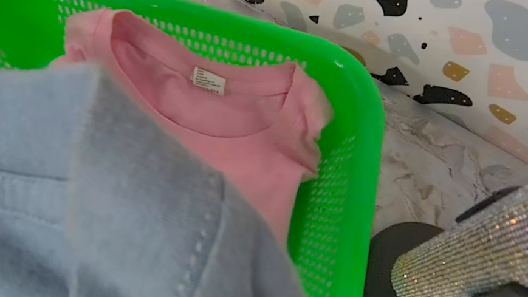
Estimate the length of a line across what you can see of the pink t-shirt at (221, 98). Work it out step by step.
Real size ≈ 22.0 cm
Opposite edges: (113, 10), (314, 174)
Size in the image = sqrt((314 - 113)^2 + (174 - 10)^2) = 259 px
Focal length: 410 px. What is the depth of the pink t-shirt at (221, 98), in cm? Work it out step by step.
Depth = focal length * real size / size in the image = 410 * 22.0 / 259 = 34.8 cm
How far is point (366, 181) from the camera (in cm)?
29.2
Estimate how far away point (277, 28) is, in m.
0.35
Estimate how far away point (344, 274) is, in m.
0.27
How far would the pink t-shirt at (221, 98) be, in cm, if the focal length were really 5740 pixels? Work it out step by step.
Depth = focal length * real size / size in the image = 5740 * 22.0 / 259 = 487.6 cm
